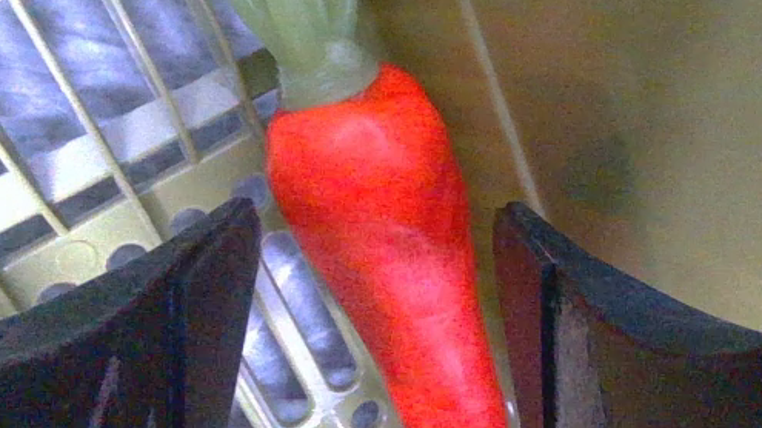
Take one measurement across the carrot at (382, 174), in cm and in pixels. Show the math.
Actual span: about 3.9 cm
Opposite edges: (281, 208), (451, 152)
Span in pixels = sqrt((451 - 281)^2 + (208 - 152)^2) = 179 px
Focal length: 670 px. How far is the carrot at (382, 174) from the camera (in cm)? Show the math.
Depth = focal length * actual span / span in pixels = 670 * 3.9 / 179 = 14.6 cm
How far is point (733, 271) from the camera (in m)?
0.115
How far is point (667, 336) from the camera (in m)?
0.071
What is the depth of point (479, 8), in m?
0.135
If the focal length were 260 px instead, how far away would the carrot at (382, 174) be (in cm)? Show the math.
Depth = focal length * actual span / span in pixels = 260 * 3.9 / 179 = 5.7 cm
